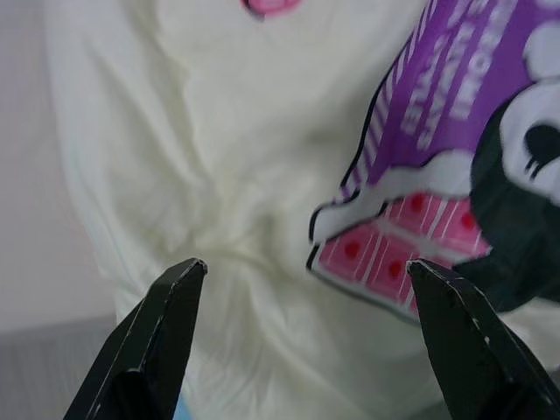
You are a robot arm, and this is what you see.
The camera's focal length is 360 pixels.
**Give me the range from the camera to the point at <25, 63>. A rough figure will do. Reply in plain English.**
The point at <25, 63> sits 13 inches from the camera.

**Which object has the greater depth, the point at <505, 337> or the point at <191, 273>? Reply in plain English.**
Of the pair the point at <505, 337> and the point at <191, 273>, the one farther out is the point at <191, 273>.

**Less than 4 inches between the lens and the point at <287, 80>?**
no

**Please compute the straight-line distance between the point at <353, 53> and the point at <152, 319>. A rough figure will do. Reply in plain English.**
The estimated distance from the point at <152, 319> to the point at <353, 53> is 9 inches.

**Please report the distance between the lens and the point at <353, 53>. A rough figure will do. Reply in plain English.**
The depth of the point at <353, 53> is 10 inches.

**Pick the farther one: the point at <152, 319> or the point at <429, 213>. Reply in plain English.**
Of the two, the point at <152, 319> and the point at <429, 213>, the farther is the point at <429, 213>.

**What's the as-the-crow-flies distance from the point at <287, 80> to the point at <505, 337>? A rough figure will do. Reply in plain English.**
The Euclidean distance from the point at <287, 80> to the point at <505, 337> measures 9 inches.

